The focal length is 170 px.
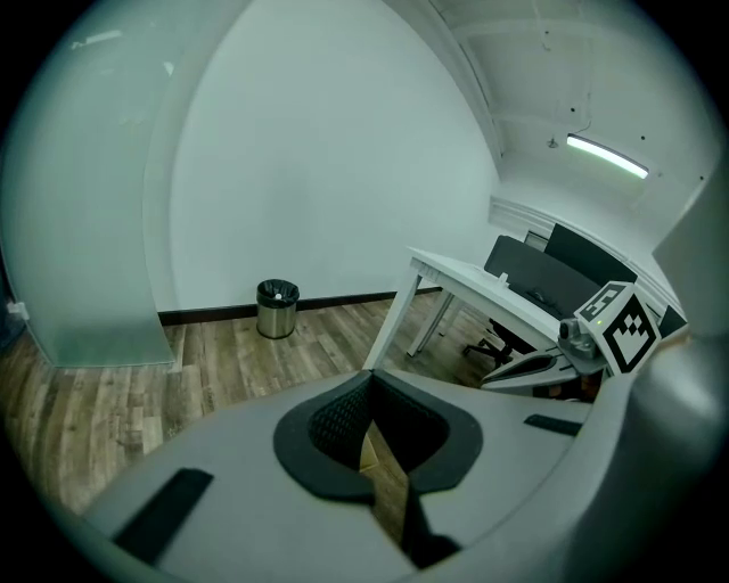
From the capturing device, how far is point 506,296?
0.44 m

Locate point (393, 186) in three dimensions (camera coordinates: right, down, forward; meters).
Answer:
(0.217, -0.824, 1.248)

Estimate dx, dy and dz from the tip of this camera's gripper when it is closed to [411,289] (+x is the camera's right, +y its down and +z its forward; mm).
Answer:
(167, -51, 540)

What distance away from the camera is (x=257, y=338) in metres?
0.91

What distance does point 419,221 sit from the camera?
1662 mm

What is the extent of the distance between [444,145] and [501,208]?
242.9 cm

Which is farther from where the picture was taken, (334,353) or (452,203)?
(452,203)

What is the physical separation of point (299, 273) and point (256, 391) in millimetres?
762

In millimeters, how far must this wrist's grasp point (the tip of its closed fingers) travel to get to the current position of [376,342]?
712

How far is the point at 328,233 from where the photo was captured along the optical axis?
3.709 feet

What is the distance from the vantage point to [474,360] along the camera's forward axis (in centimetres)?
141.3

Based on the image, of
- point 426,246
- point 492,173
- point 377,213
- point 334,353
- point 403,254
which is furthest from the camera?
point 492,173

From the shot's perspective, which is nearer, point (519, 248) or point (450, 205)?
point (519, 248)

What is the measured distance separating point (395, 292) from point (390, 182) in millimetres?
1194

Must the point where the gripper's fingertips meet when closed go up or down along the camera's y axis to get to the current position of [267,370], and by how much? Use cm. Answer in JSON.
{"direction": "down", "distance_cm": 36.5}

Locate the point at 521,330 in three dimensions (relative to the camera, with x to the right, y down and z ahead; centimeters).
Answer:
(42.9, 11.6, 37.7)

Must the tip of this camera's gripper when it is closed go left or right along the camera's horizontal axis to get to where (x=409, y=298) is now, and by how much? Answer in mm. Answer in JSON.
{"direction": "right", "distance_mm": 164}

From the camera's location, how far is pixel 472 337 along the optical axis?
1.81m

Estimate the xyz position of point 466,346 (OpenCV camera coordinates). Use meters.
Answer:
(1.028, 0.594, 1.579)

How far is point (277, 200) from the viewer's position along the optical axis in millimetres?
818

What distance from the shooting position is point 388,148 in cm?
104.4

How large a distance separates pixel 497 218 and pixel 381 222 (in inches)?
122.51

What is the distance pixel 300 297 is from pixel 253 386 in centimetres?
71.0

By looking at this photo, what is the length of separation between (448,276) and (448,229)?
190.8 cm

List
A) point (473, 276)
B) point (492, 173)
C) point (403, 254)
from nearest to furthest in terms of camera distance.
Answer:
1. point (473, 276)
2. point (403, 254)
3. point (492, 173)

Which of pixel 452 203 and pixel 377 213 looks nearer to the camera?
pixel 377 213

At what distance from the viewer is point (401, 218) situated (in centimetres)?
148.2
